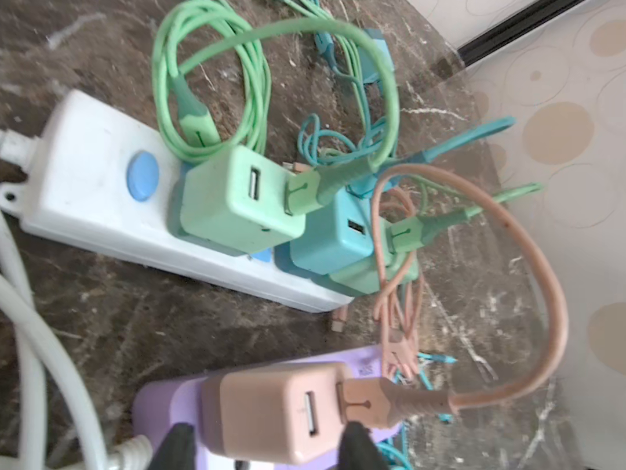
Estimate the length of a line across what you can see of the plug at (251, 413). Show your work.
Physical size ≈ 5.2 cm
Endpoints: (201, 413), (341, 413)
Apparent size = 341 − 201 = 140 px
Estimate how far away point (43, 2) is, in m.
0.187
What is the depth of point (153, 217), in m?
0.162
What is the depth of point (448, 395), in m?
0.116
